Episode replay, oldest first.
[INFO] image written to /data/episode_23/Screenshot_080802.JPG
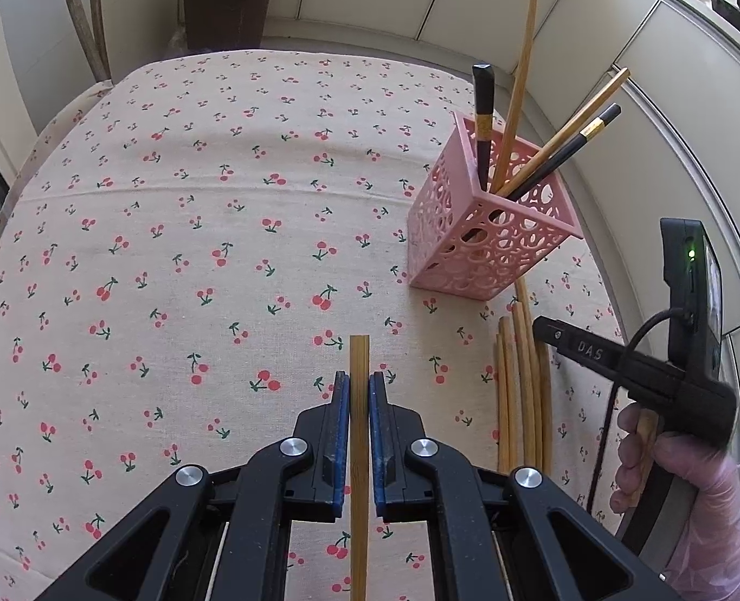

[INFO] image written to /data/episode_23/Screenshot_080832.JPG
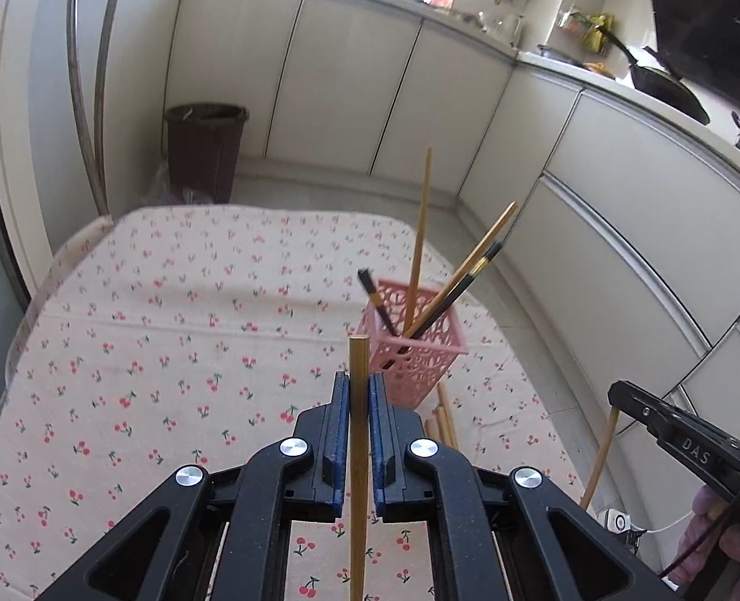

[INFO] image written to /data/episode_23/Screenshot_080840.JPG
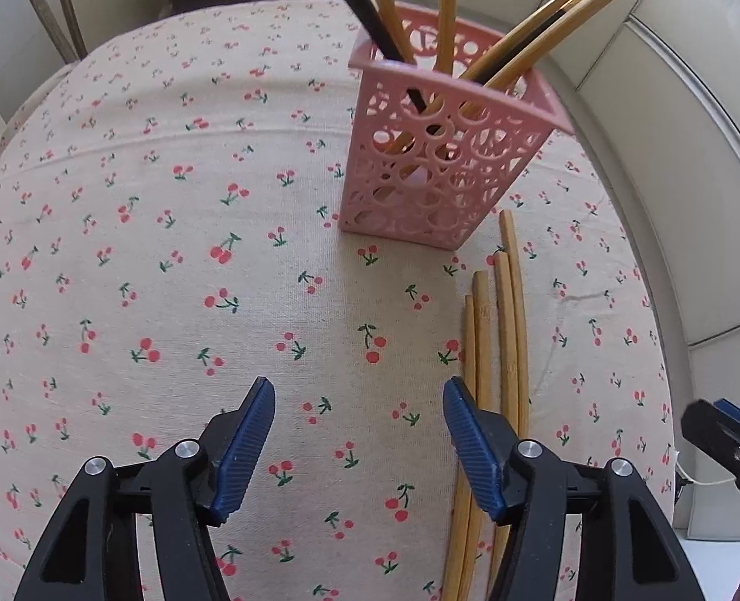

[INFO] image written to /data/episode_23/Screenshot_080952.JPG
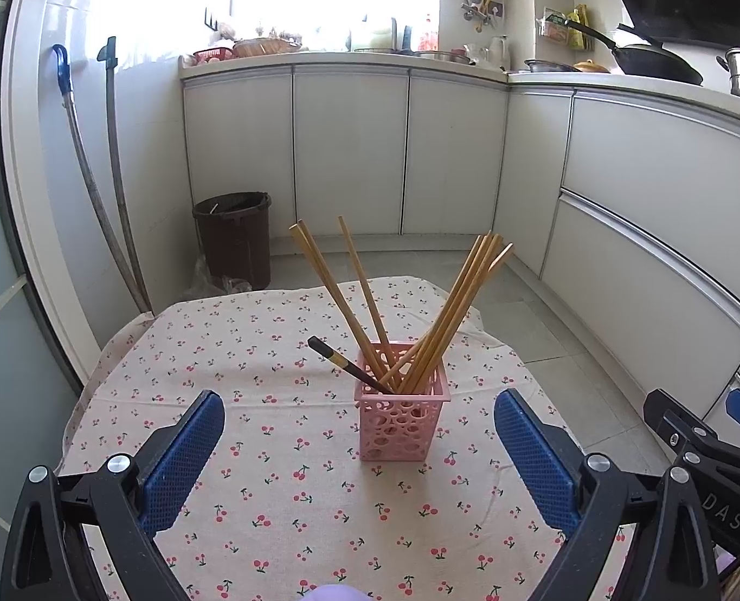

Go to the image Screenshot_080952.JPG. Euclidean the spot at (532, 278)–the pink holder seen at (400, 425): 1.05 m
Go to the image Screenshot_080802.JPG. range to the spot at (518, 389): 0.23 m
